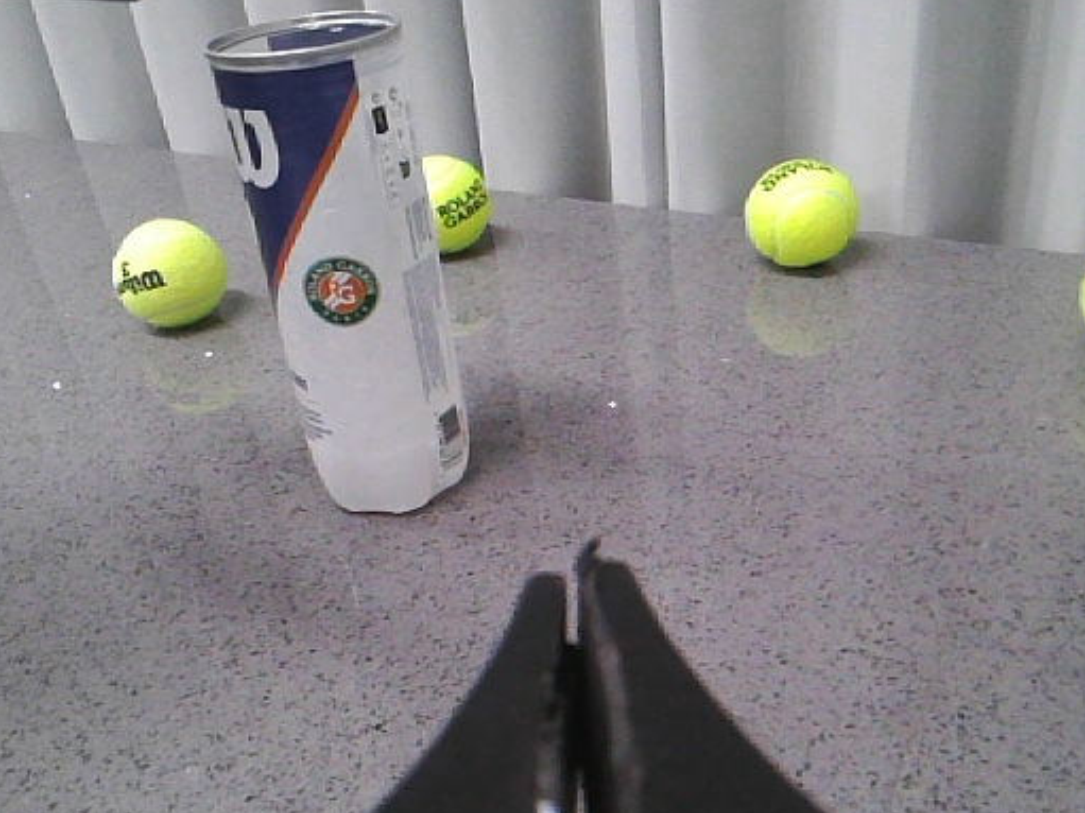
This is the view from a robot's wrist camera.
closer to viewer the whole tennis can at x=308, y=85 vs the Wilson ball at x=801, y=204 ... The whole tennis can
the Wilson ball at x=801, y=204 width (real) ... 69 mm
